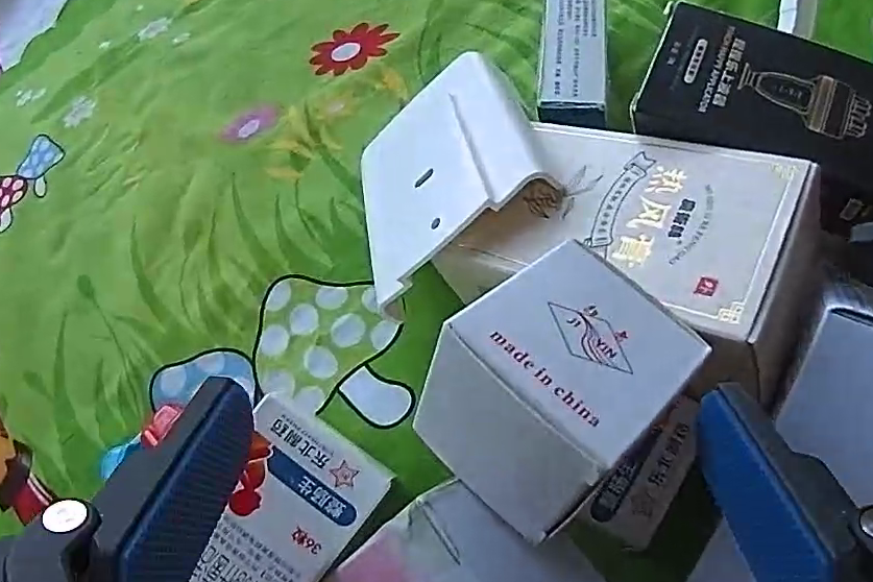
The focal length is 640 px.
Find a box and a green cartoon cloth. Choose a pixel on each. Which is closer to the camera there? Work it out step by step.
Box: pixel (561, 365), depth ≈ 11.2 cm
Green cartoon cloth: pixel (68, 182), depth ≈ 26.8 cm
Comparison: 11.2 < 26.8
Answer: box
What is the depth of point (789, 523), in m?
0.075
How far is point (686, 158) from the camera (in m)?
0.156
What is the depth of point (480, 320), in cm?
11.7
